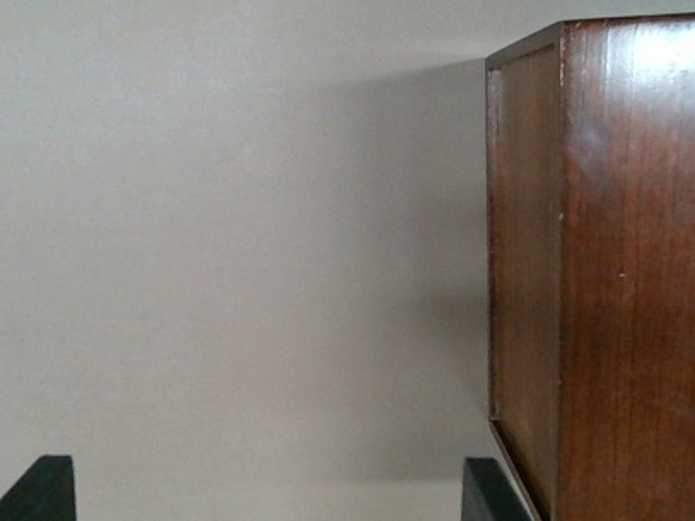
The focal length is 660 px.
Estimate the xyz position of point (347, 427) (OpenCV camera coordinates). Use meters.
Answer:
(-0.001, 0.165, 0.658)

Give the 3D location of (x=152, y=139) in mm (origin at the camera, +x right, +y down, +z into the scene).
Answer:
(-182, -113, 604)

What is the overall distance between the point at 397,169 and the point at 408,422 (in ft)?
0.809

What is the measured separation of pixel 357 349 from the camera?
642 mm

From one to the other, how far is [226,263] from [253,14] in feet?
0.755

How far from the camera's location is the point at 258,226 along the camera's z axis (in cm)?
62.0

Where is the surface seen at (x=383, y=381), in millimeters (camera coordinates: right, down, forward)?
(34, 117, 648)

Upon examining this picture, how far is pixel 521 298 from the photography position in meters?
0.506

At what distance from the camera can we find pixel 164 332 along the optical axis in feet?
2.098

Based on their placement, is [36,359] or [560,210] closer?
[560,210]

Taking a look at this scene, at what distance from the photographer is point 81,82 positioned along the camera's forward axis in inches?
23.38

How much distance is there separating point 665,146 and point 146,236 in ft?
1.453

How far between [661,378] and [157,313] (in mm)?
436

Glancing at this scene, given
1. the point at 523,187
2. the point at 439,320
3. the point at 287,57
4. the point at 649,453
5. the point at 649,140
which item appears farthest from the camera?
the point at 439,320

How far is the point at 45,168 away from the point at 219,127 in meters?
0.173

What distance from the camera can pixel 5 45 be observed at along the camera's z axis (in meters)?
0.587

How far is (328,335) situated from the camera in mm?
640

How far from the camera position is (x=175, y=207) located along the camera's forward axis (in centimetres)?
61.6

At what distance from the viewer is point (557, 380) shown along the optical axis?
426 millimetres

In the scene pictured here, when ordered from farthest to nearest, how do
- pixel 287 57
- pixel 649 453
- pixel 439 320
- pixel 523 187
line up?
pixel 439 320
pixel 287 57
pixel 523 187
pixel 649 453

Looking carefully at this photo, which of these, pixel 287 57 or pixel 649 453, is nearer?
pixel 649 453

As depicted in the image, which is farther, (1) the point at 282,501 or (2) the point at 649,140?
(1) the point at 282,501

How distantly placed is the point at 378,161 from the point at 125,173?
0.237 m
